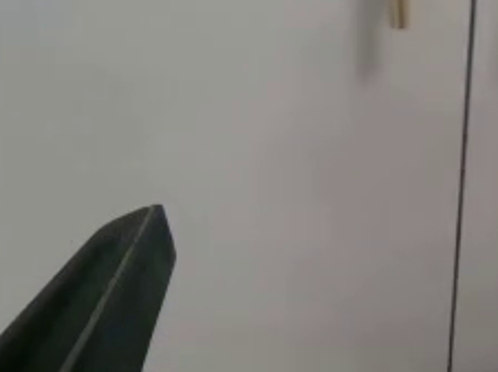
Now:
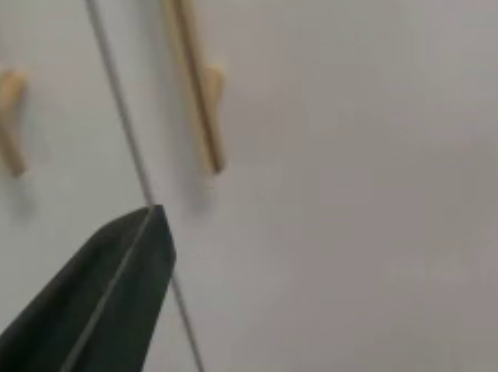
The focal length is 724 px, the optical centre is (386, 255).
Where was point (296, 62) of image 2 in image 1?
out of view
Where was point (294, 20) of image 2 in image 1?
out of view
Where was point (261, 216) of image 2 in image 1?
out of view
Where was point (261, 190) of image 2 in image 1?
out of view
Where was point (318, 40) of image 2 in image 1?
out of view
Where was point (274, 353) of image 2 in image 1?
out of view
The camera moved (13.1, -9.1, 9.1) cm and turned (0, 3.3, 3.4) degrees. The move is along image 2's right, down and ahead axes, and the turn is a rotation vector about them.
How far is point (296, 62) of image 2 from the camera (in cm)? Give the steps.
In image 1: out of view, so can't triangulate
Depth by eye: about 28.4 cm
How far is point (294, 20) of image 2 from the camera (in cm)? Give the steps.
In image 1: out of view, so can't triangulate
Depth by eye: about 27.1 cm
